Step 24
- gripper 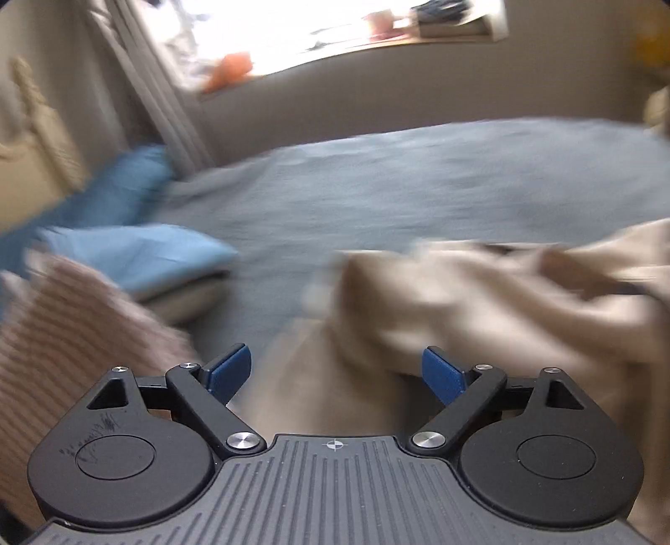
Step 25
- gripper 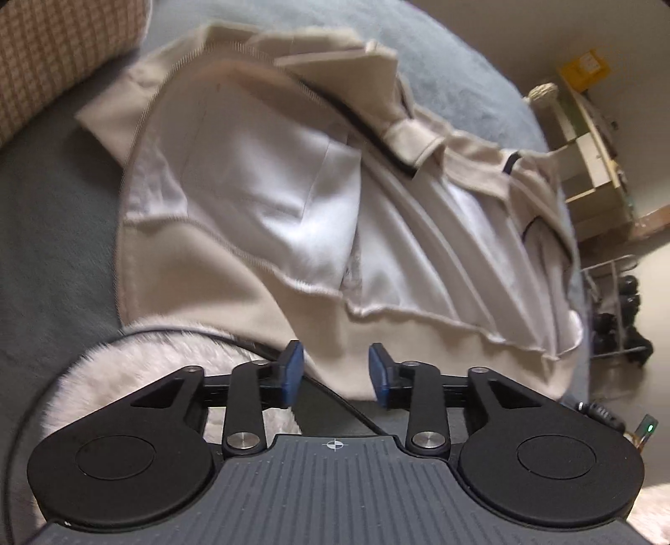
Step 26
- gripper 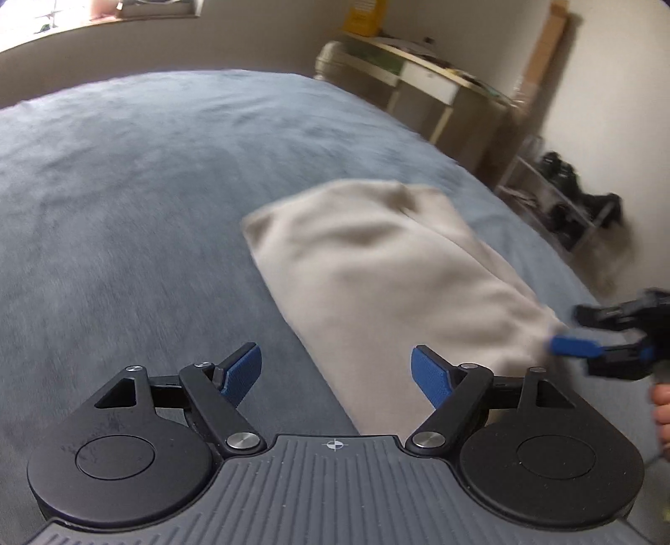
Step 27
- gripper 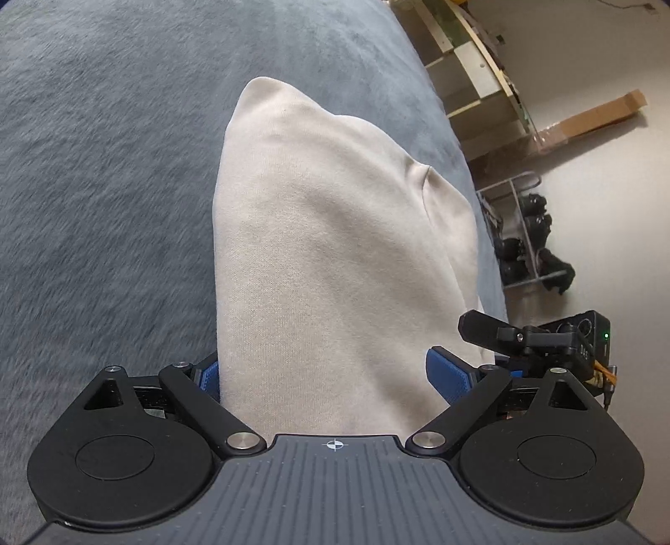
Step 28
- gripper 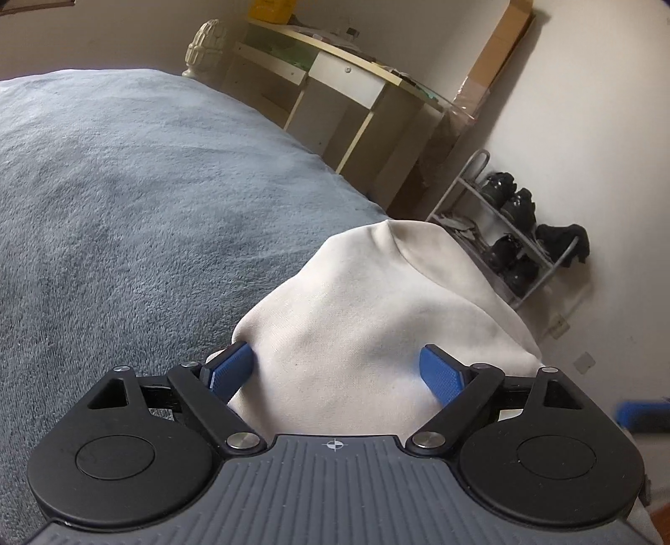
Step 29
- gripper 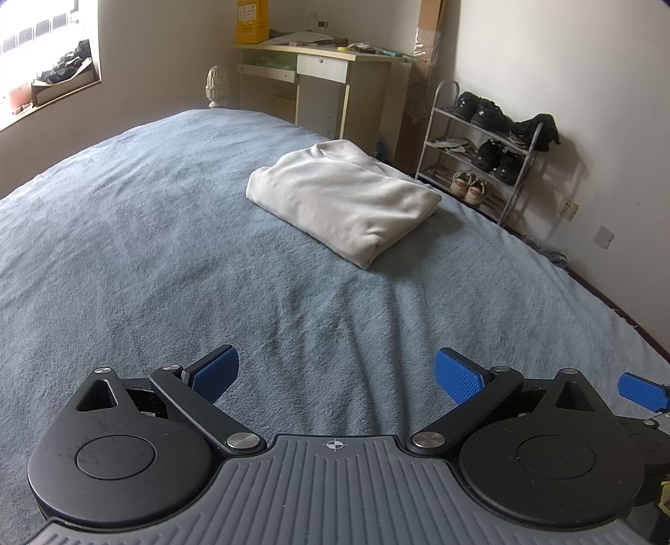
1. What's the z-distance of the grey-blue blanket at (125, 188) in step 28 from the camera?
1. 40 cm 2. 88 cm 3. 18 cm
3
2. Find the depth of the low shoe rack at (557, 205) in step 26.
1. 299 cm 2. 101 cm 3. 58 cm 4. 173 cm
2
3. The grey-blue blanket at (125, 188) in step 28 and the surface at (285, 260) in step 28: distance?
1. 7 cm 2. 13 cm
2
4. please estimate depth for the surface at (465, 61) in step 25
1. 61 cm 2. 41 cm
1
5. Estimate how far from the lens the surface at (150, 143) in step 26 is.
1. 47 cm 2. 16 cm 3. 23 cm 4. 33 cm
4
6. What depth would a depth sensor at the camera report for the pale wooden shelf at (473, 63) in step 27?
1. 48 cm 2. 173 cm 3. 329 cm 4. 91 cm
4
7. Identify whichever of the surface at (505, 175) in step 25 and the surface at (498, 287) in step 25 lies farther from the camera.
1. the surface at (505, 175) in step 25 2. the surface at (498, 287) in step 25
1
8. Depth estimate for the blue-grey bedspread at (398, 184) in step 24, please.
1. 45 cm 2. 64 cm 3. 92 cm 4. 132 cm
1
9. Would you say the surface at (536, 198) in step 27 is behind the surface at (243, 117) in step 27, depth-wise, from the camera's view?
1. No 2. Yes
2
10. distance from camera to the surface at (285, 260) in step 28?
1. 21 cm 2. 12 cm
1
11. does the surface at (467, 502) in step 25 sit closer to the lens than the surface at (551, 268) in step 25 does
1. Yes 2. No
1
